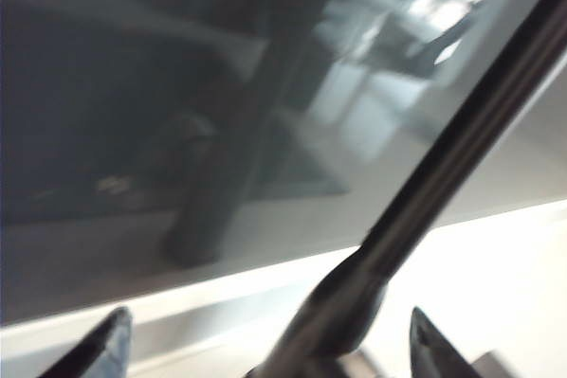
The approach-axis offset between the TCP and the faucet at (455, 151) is 101 mm.
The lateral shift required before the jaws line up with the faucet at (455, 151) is 71 mm right.
